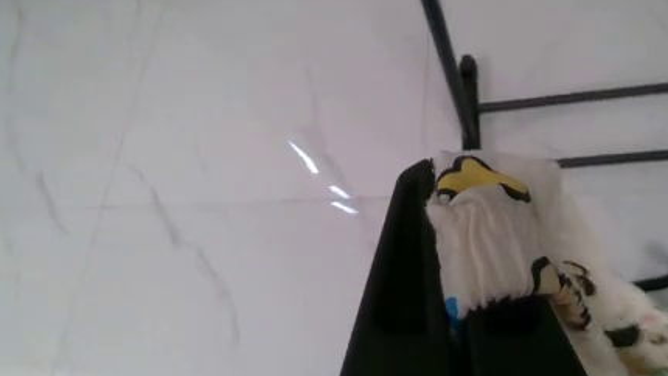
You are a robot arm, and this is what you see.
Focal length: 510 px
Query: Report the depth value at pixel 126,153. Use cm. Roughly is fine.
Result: around 137 cm
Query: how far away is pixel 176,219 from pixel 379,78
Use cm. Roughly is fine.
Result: around 58 cm
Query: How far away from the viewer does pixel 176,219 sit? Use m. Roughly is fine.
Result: around 1.23 m
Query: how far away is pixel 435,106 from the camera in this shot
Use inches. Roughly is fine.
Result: around 43 in
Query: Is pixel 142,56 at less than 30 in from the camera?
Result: no
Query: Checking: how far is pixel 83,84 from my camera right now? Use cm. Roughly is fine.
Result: around 154 cm
